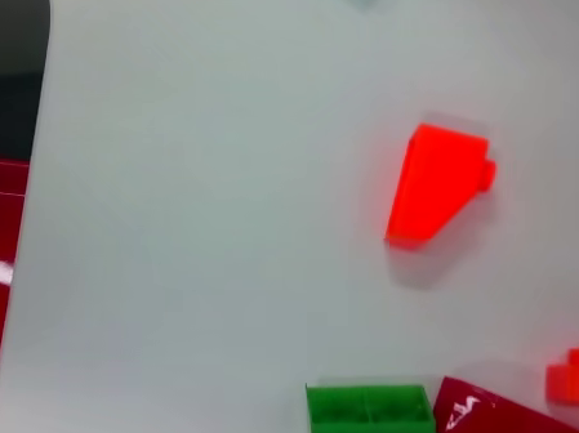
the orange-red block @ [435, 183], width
0.020 m.
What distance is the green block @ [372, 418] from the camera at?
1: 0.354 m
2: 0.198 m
2: 0.198 m
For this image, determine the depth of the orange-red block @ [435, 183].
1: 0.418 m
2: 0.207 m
2: 0.207 m
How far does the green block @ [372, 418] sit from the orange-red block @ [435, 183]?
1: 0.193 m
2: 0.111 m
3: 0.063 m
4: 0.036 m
3: 0.063 m
